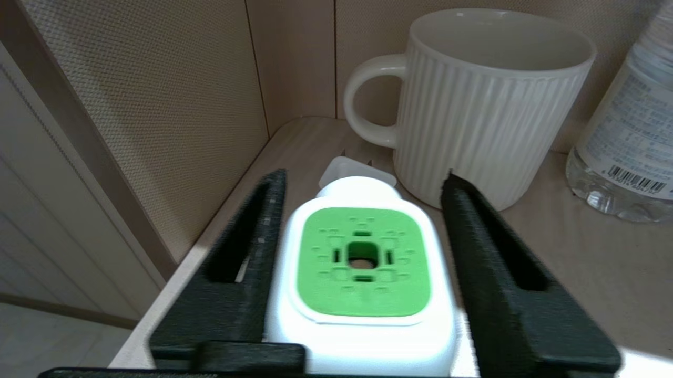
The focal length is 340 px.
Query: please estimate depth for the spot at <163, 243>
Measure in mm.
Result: 176 millimetres
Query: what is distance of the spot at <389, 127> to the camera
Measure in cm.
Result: 23 centimetres
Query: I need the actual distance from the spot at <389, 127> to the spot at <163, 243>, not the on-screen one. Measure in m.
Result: 0.15 metres
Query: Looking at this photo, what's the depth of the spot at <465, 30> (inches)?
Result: 8 inches
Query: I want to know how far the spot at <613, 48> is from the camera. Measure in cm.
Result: 21 centimetres
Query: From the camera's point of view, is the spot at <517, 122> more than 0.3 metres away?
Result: No
